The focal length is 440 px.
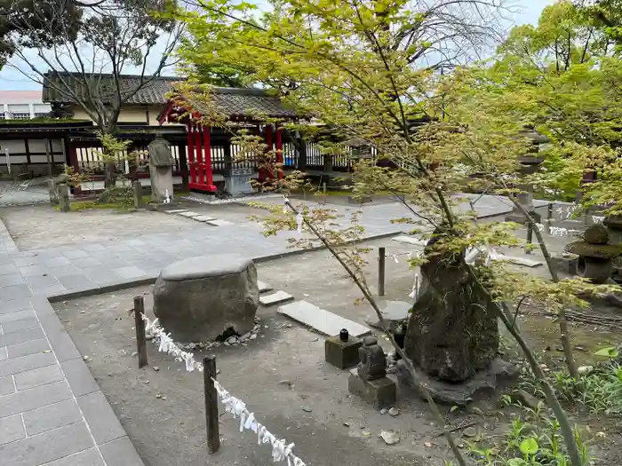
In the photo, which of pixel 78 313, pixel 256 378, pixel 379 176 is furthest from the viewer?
pixel 78 313

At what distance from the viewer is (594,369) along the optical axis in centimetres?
466

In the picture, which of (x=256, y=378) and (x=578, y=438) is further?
(x=256, y=378)

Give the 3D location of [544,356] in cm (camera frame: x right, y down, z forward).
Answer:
(272, 144, 515)

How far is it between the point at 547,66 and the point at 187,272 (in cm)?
652

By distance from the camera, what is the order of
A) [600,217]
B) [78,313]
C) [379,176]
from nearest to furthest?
[379,176] → [78,313] → [600,217]

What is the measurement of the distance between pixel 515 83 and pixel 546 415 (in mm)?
4129

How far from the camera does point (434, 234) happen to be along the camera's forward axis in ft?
11.1

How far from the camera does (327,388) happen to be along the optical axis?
4.68 m

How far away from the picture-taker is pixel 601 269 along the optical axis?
24.0ft

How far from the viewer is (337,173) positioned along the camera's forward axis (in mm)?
21641

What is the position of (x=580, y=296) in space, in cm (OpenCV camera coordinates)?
(420, 100, 688)

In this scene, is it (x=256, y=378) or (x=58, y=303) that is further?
(x=58, y=303)

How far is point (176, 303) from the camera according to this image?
219 inches

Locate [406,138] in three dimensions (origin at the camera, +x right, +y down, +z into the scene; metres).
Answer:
(0.60, -0.59, 2.76)

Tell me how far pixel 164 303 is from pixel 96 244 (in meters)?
6.37

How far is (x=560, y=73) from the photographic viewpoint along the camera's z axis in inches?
260

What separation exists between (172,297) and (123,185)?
562 inches

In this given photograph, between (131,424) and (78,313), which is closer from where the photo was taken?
(131,424)

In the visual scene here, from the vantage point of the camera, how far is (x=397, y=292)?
7.64 meters

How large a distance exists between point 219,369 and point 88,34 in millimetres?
17863

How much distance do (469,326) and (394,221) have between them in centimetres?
128

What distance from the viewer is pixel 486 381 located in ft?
14.2
